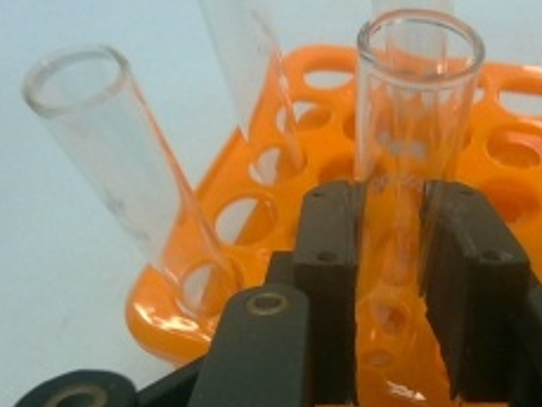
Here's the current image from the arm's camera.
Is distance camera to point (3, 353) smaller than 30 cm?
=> Yep.
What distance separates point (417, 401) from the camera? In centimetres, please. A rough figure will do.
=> Approximately 10 cm.
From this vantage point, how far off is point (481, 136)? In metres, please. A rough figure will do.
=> The camera is 0.15 m from point (481, 136).
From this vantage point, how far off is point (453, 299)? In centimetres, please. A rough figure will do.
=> The camera is 8 cm from point (453, 299).
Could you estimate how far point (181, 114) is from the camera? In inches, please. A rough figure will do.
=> That's 10 in.
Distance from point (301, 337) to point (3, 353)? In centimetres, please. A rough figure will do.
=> The distance is about 16 cm.
